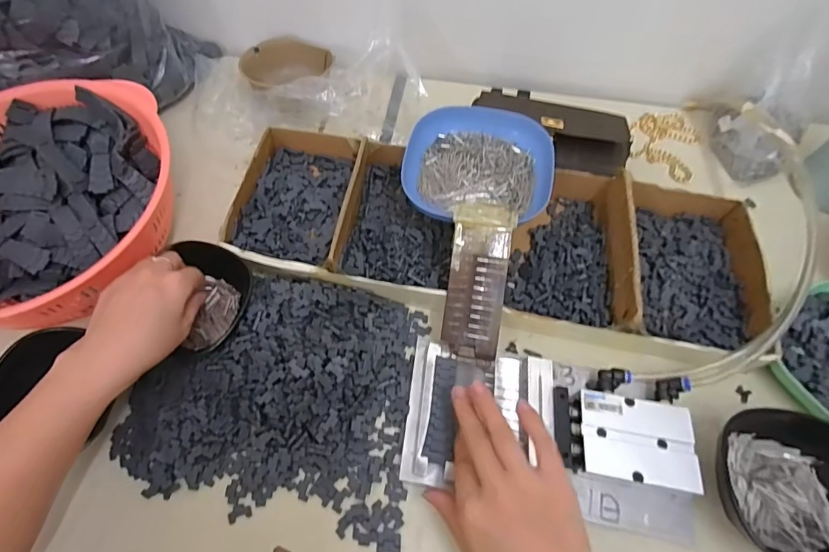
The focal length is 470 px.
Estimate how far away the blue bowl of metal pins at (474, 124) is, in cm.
48.5
